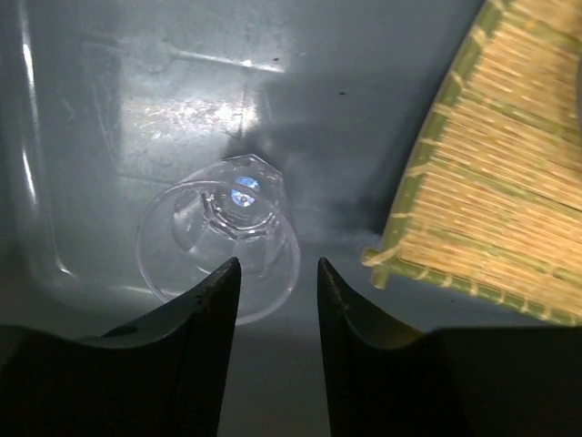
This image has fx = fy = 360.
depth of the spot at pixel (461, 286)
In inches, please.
I'd estimate 8.1 inches.
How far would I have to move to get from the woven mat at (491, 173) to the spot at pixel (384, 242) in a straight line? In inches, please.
They're about 2.6 inches apart.
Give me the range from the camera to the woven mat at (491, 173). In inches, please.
7.3 inches.
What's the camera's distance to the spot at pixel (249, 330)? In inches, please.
Close to 9.4 inches.
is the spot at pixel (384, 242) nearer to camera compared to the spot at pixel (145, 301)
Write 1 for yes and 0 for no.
1
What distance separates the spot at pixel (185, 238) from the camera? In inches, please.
The camera is 8.6 inches from the spot at pixel (185, 238).
